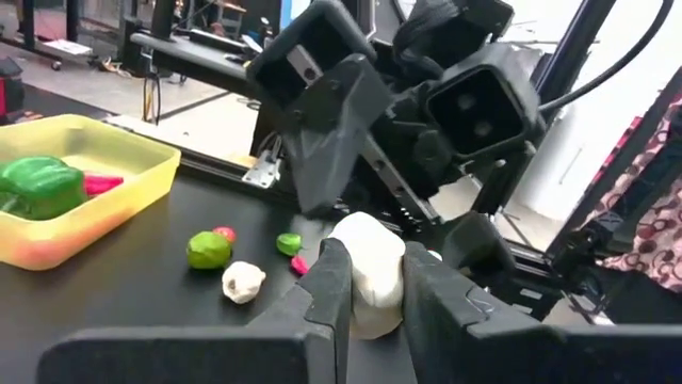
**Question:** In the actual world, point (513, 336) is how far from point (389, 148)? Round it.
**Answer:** Approx. 15 cm.

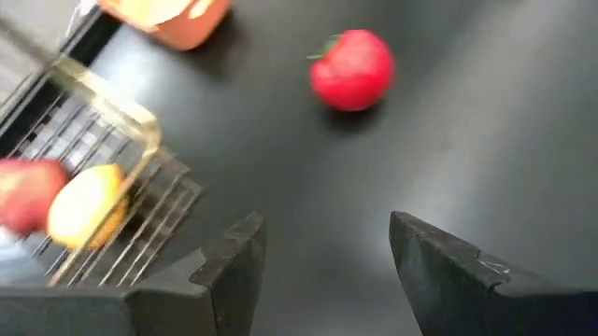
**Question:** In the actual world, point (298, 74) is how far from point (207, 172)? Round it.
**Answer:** Approx. 14 cm.

